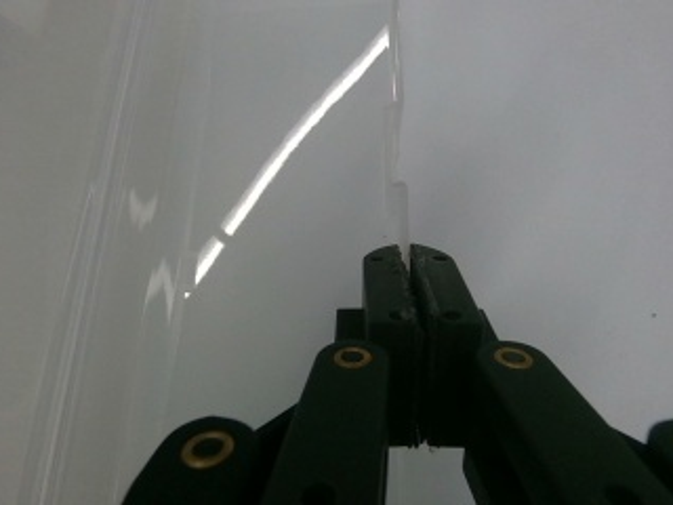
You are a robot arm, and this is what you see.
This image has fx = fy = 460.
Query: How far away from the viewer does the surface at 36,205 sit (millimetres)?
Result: approx. 184 mm
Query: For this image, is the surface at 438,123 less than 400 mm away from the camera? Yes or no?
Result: yes
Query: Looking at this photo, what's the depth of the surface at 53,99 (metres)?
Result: approx. 0.200 m
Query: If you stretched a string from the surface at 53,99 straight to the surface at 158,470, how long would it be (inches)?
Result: approx. 7.8 in
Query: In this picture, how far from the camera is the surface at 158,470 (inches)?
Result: approx. 2.1 in
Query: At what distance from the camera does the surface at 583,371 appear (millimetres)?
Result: approx. 122 mm
